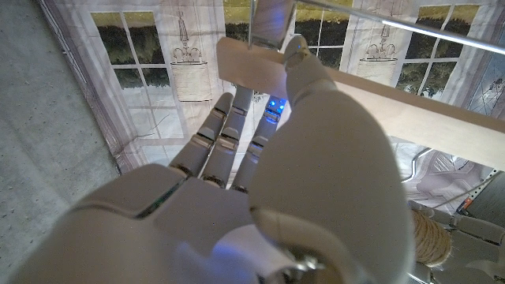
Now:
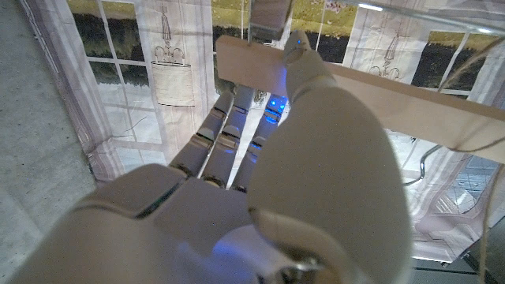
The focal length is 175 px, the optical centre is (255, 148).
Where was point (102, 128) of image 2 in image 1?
[127, 129]
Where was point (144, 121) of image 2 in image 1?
[166, 118]
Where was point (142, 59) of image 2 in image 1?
[162, 61]
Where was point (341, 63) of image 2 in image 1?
[342, 45]
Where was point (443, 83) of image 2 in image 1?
[434, 53]
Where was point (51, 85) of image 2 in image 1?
[78, 95]
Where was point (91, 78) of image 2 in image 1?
[116, 84]
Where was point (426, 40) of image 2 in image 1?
[416, 16]
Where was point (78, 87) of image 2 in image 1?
[105, 94]
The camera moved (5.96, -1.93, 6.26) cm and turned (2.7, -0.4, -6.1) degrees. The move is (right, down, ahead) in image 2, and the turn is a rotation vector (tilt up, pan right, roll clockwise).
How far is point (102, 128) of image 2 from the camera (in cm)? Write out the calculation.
Match in image 1: (127, 129)
Lens distortion: small
With the camera's turn undone = (127, 129) rotated by (-2.7, 0.4, 6.1) degrees = (132, 124)
Disparity in x = 132 - 102 = 30 px
Pixels from centre = 132 - 255 = -123 px
Depth = (focal length · move right - pixels from centre · move ahead) / disparity = (175 · 5.96 - (-123) · 6.26) / 30 = (1043 - (-769.98)) / 30 = 1812.98 / 30 = 60.4 cm
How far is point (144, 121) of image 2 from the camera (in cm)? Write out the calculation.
Match in image 1: (166, 118)
Lens distortion: small
With the camera's turn undone = (166, 118) rotated by (-2.7, 0.4, 6.1) degrees = (171, 117)
Disparity in x = 171 - 144 = 27 px
Pixels from centre = 171 - 255 = -84 px
Depth = (focal length · move right - pixels from centre · move ahead) / disparity = (175 · 5.96 - (-84) · 6.26) / 27 = (1043 - (-525.84)) / 27 = 1568.84 / 27 = 58.1 cm
